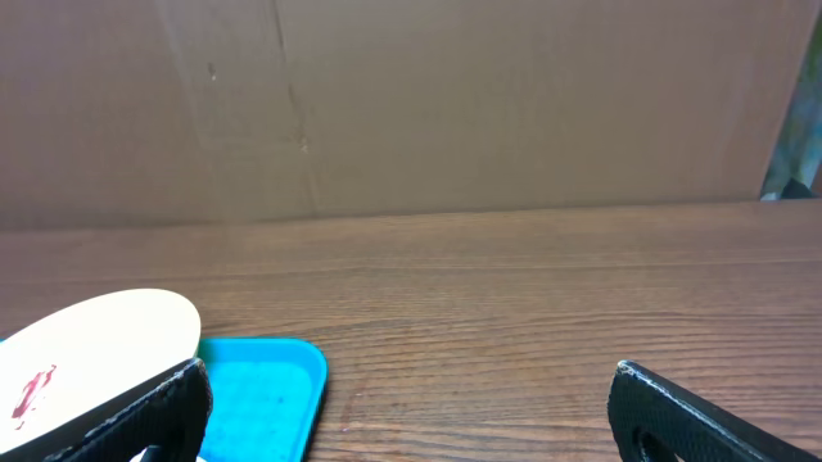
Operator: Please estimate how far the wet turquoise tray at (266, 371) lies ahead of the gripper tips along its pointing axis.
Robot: 198 millimetres
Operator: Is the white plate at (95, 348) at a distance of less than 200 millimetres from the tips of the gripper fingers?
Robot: no
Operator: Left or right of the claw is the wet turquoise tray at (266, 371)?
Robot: left
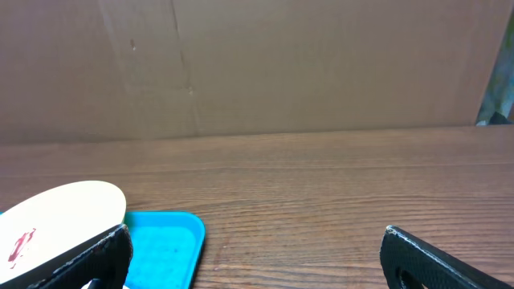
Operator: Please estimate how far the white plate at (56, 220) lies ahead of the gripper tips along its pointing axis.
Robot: 215 millimetres
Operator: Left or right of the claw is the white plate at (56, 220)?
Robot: left
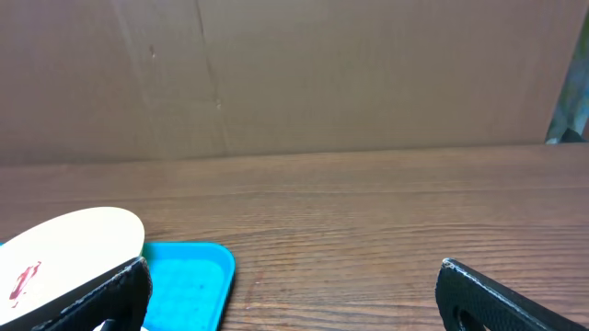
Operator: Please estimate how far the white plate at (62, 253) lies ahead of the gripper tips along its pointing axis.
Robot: 214 millimetres
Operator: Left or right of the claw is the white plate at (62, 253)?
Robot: left
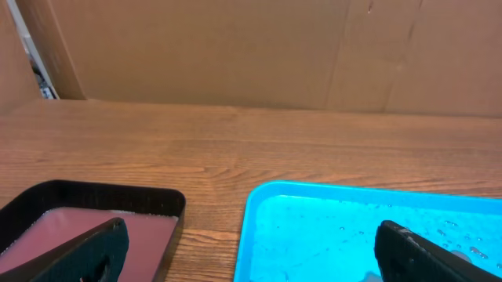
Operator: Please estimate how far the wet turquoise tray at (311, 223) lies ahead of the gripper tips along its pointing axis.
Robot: 162 millimetres
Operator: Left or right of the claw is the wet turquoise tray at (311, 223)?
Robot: right
